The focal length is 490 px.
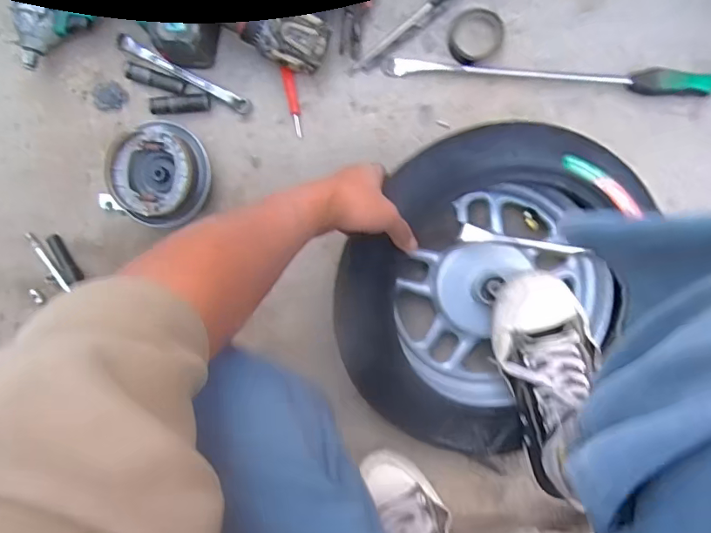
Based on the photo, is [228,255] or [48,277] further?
[48,277]

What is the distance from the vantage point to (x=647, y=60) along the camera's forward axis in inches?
24.82

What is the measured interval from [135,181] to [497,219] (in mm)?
426

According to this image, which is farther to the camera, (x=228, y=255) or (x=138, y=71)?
(x=138, y=71)

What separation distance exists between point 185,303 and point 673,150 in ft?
2.047

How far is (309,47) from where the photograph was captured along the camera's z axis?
0.553 metres

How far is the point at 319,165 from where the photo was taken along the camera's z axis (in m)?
0.611

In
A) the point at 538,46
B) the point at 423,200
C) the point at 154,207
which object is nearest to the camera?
the point at 423,200

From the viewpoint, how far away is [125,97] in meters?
0.588

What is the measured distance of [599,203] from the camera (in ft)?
1.714

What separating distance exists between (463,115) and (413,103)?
62mm

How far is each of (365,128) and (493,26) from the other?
19.0 centimetres

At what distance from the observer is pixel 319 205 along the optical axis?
38.8cm

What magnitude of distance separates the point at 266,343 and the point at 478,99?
0.400m

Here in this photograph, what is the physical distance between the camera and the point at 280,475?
1.063ft

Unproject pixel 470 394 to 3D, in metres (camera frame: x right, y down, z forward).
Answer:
(0.126, 0.144, 0.569)

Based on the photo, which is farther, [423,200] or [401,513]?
[401,513]

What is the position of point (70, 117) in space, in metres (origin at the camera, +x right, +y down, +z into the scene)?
(-0.362, -0.190, 0.595)

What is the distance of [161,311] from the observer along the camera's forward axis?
22.5 centimetres

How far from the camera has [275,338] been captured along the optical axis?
0.626 meters

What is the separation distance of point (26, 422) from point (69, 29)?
56.1 centimetres

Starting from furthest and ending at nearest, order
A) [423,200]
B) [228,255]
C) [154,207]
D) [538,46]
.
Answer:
[538,46] > [154,207] > [423,200] > [228,255]

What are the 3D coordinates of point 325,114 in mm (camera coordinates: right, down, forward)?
(-38, -187, 607)
